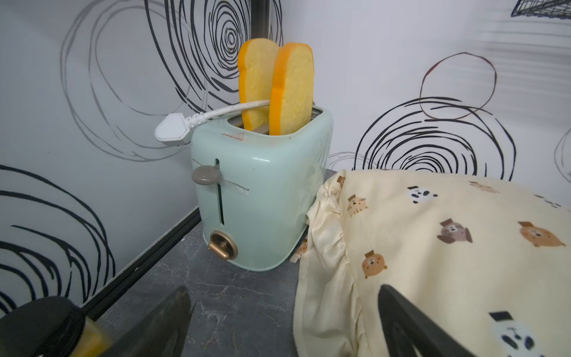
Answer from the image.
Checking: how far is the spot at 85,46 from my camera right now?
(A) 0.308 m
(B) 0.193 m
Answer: (B)
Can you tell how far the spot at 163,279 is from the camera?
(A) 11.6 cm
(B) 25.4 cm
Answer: (B)
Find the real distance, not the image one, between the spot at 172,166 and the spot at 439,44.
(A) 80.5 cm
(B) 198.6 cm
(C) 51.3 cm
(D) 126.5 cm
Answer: (C)
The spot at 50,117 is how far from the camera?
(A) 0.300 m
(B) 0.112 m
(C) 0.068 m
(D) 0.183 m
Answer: (D)
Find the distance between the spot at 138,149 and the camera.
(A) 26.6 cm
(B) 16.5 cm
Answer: (A)
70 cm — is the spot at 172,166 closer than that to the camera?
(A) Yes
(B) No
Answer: (A)
